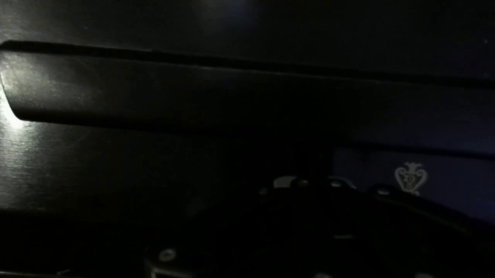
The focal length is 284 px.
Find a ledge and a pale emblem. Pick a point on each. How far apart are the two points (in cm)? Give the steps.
Ledge: pixel (154, 92), depth ≈ 16.8 cm
Pale emblem: pixel (411, 177), depth ≈ 17.7 cm
Gap in the image plane ≈ 16.5 cm
Depth gap = 17.7 - 16.8 = 0.9 cm
Distance = √(gap in the image plane² + depth gap²) = √(16.5² + 0.9²) = 16.5 cm
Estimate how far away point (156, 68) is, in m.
0.164
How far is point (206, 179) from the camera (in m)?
0.181
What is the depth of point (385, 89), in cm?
16.3
